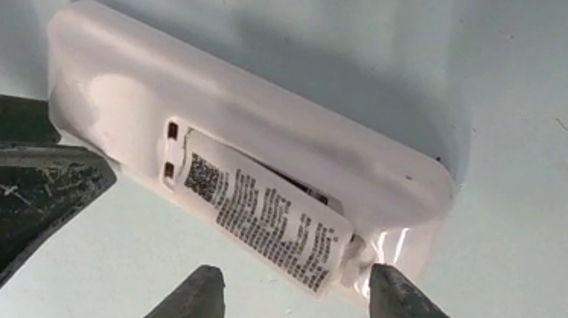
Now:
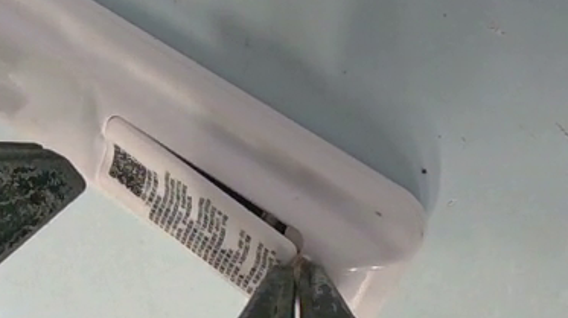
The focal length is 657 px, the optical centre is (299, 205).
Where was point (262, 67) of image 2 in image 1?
[300, 62]
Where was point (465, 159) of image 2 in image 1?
[475, 147]
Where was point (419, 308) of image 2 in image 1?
[429, 283]
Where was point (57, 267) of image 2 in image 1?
[97, 242]
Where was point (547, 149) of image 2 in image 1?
[547, 140]
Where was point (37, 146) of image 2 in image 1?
moved
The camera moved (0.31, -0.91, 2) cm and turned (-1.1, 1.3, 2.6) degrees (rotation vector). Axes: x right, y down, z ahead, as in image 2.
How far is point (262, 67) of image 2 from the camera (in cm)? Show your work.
In image 1: (300, 62)
Lens distortion: small
Corrected for the turn = (300, 62) rotated by (1.1, -1.3, -2.6) degrees = (278, 49)
Parallax in y = 49 - 67 = -18 px
Pixels from centre = 49 - 205 = -156 px
Depth = (focal length * move down - pixels from centre * move ahead) / parallax = (657 * (-0.91) - (-156) * 2) / (-18) = (-597.87 - (-312)) / (-18) = -285.87 / (-18) = 15.9 cm
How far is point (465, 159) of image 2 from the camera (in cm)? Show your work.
In image 1: (475, 147)
Lens distortion: small
Corrected for the turn = (475, 147) rotated by (1.1, -1.3, -2.6) degrees = (456, 127)
Parallax in y = 127 - 159 = -32 px
Pixels from centre = 127 - 205 = -78 px
Depth = (focal length * move down - pixels from centre * move ahead) / parallax = (657 * (-0.91) - (-78) * 2) / (-32) = (-597.87 - (-156)) / (-32) = -441.87 / (-32) = 13.8 cm
